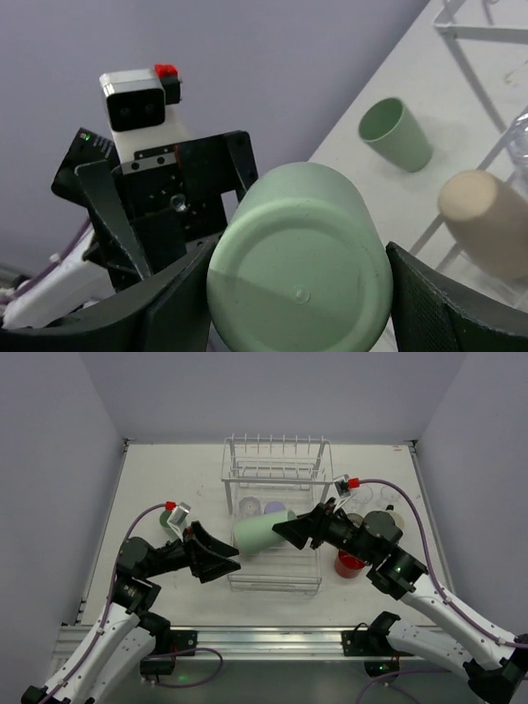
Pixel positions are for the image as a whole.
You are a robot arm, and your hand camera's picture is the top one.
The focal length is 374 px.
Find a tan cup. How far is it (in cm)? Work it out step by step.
Location: (493, 221)
Endpoints: (465, 252), (525, 198)
Span in pixels = √((525 − 465)² + (252 − 198)²) = 81 px
Actual span ≈ 6.9 cm
Depth = focal length × actual span ÷ span in pixels = 374 × 6.9 ÷ 81 = 31.9 cm
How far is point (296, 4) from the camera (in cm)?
70.7
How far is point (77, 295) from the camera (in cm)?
44.4
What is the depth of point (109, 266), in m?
0.271
